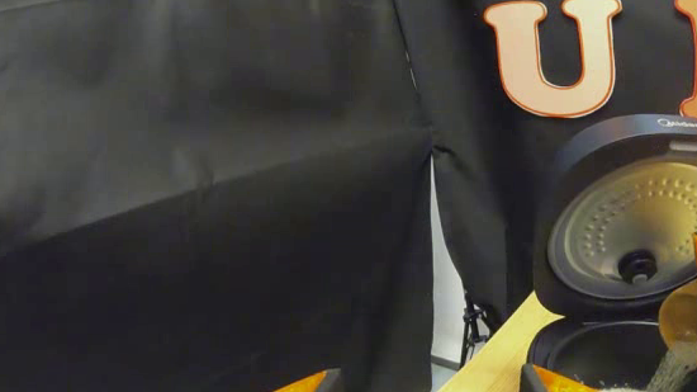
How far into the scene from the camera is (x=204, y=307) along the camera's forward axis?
64.3 centimetres

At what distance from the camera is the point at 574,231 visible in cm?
33.4

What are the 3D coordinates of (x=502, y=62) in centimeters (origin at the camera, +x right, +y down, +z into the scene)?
(36.0, -37.2, 88.1)

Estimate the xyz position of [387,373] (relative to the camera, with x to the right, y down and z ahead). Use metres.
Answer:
(0.108, 0.662, 1.214)

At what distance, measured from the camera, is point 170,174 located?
1.886 ft

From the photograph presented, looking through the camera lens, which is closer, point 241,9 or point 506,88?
point 241,9

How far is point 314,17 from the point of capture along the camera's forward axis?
809 mm

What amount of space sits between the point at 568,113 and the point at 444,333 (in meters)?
0.973

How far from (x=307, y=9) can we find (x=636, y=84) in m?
0.709

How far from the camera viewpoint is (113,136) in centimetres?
50.8

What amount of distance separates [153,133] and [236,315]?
38.6cm

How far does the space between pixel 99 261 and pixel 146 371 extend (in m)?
0.234

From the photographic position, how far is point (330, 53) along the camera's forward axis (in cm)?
84.1

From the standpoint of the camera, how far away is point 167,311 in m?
0.588

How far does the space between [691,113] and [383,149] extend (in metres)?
0.682

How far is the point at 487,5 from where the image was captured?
2.834 feet

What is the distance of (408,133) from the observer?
3.332 ft

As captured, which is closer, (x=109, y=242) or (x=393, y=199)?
(x=109, y=242)

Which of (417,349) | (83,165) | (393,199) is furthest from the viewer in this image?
(417,349)

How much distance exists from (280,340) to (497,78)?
867 mm

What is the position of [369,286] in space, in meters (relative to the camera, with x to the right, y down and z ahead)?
(0.049, 0.261, 1.013)

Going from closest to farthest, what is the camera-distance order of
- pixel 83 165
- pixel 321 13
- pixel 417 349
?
1. pixel 83 165
2. pixel 321 13
3. pixel 417 349

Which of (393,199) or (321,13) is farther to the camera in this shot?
(393,199)
